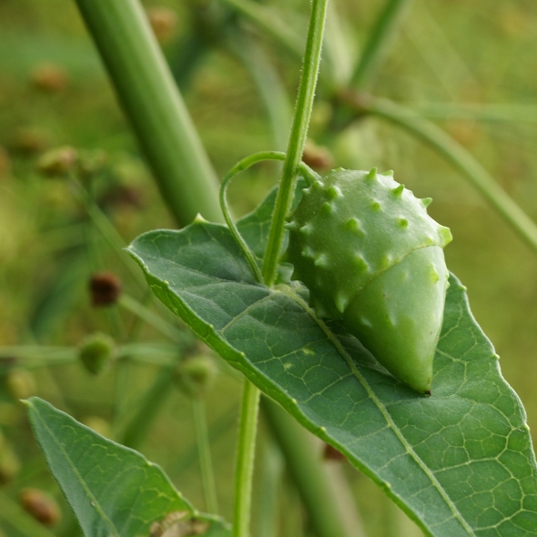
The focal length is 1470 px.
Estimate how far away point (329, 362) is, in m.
0.12
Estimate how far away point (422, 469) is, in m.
0.12
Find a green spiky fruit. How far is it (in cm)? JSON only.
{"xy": [374, 267], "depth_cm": 11.8}
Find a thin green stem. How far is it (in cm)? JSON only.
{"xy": [239, 536], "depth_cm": 13.2}
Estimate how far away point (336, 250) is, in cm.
11.8
